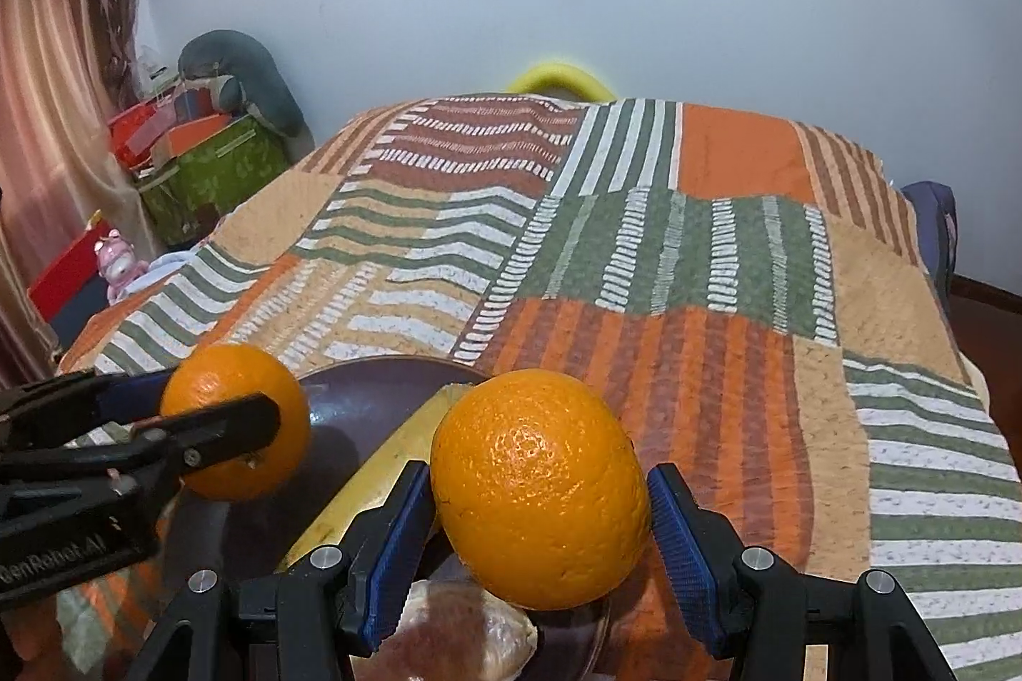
From the image, the width of the small citrus at 536,472 is estimated at 5.0 centimetres.
The distance from the small citrus at 536,472 to the banana at 370,485 is 7.3 centimetres.
